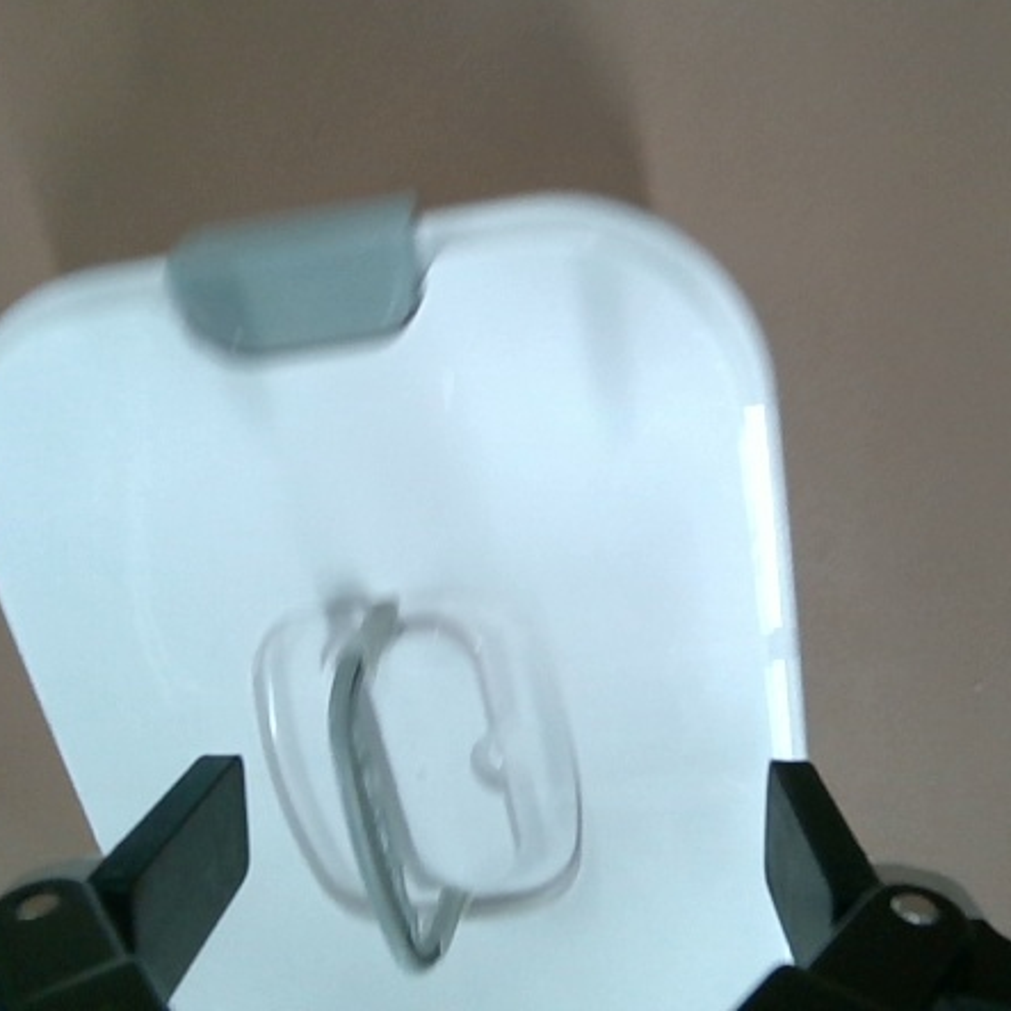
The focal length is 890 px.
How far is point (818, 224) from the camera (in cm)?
36.8
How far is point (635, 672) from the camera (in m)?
0.266
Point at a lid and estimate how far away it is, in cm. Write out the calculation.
Location: (434, 553)
Edge pixels: (17, 642), (789, 590)
Size in pixels = sqrt((789 - 17)^2 + (642 - 590)^2) = 774 px
True size ≈ 23.4 cm
Distance from the camera = focal length * true size / size in pixels = 890 * 23.4 / 774 = 26.9 cm
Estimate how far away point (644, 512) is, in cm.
24.6
